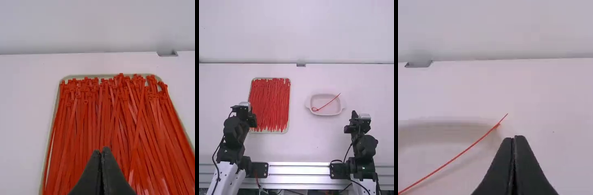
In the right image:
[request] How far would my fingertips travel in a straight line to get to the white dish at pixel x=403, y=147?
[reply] It measures 29.8 centimetres.
